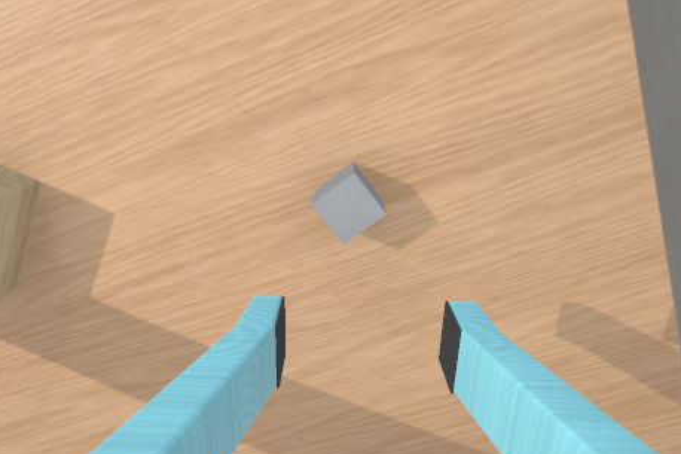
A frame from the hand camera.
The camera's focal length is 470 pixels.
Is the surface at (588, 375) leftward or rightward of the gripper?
right
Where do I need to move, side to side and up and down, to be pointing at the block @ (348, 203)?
0.3 centimetres left and 1.3 centimetres up
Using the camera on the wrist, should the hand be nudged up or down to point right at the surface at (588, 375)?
down
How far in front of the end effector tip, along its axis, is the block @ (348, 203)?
10.3 centimetres
